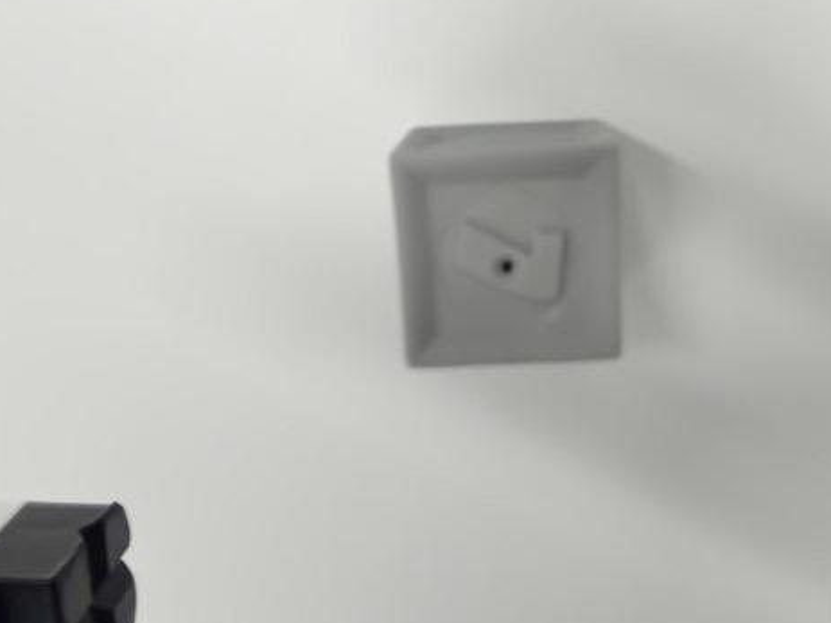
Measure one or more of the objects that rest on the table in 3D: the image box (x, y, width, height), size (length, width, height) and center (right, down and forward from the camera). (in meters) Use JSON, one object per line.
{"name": "gray square block", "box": [391, 120, 230, 246], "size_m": [0.054, 0.052, 0.056], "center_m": [0.025, -0.021, 0.237]}

